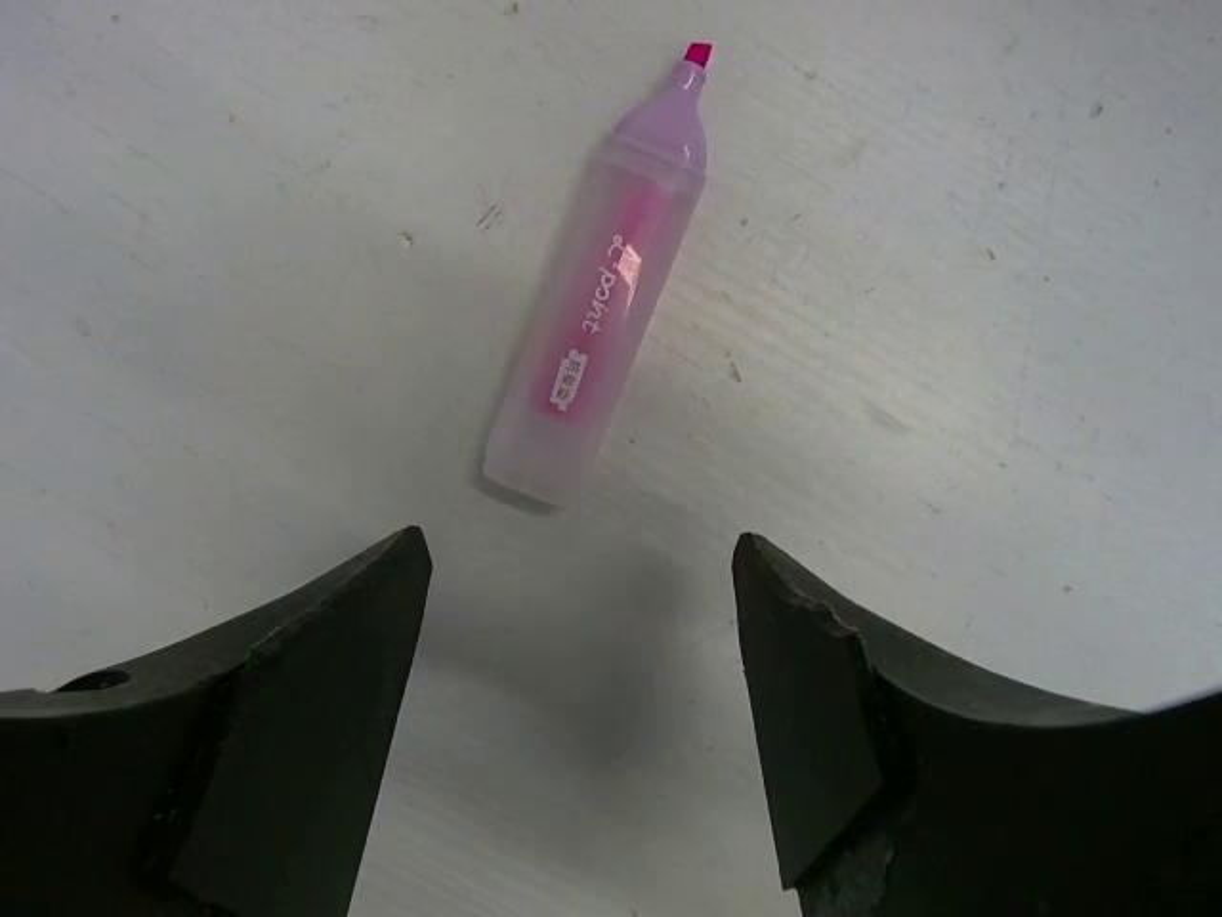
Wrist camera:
1. I'm curious how wide the pink highlighter at 642,190 is. [m] Leave out the unit.
0.023
2. From end to end, how long is the pink highlighter at 642,190 (m)? Leave out the unit.
0.104
